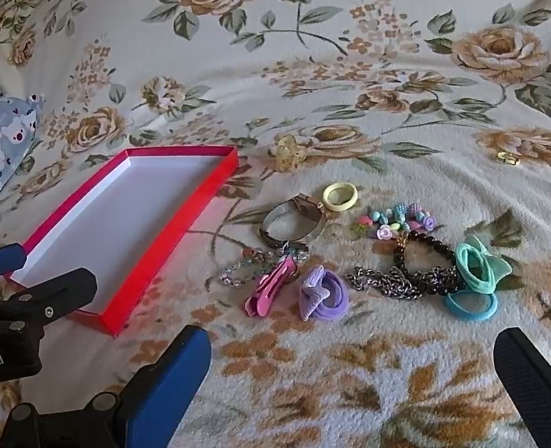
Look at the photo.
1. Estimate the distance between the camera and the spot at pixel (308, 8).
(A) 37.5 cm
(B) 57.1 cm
B
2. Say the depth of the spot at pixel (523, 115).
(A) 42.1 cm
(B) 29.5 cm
A
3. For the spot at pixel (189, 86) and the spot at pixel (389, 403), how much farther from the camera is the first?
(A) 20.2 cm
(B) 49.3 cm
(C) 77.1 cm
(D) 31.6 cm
B
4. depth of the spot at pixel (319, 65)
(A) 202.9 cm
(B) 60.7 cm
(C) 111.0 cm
B
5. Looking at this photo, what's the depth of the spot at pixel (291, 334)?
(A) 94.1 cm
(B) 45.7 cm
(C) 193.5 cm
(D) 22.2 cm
D
